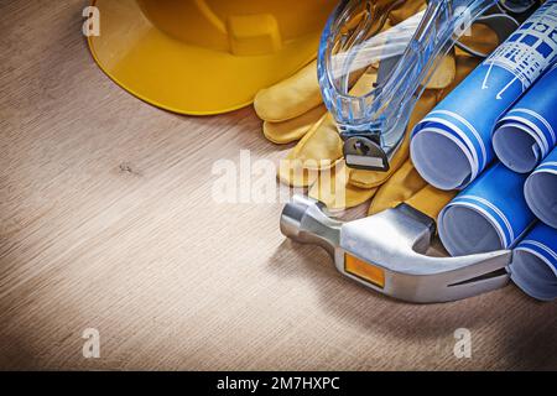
Do you know how wide the glove finger at (x=319, y=142) is (mm)? Return JSON.
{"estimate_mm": 26}
Jaw opening for the blueprint roll end at (x=468, y=232) (mm)? Return JSON.
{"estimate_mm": 42}
The rolled blueprint at (x=487, y=214) — how wide is it in reality (mm)? Return JSON.
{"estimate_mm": 43}
